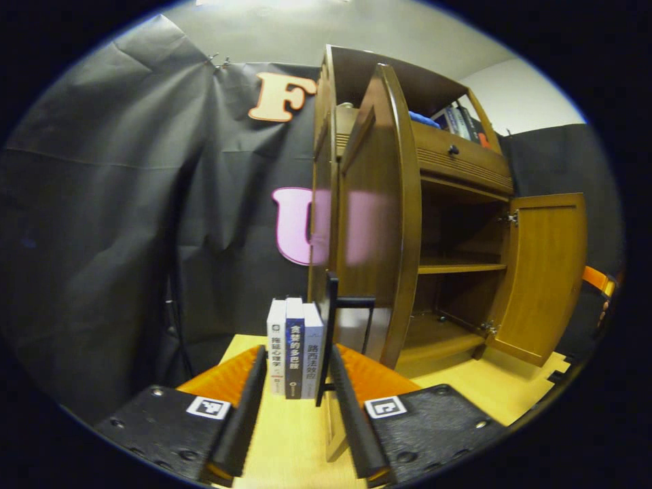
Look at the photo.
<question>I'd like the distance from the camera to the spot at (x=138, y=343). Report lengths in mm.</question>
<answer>approximately 323 millimeters</answer>
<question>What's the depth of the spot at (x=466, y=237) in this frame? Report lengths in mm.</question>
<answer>approximately 683 millimeters</answer>
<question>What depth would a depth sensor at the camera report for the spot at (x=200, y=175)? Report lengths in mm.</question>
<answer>approximately 541 millimeters</answer>
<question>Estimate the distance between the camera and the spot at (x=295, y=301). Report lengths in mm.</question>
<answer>approximately 489 millimeters</answer>
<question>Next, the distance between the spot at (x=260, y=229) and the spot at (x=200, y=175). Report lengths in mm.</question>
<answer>approximately 286 millimeters</answer>
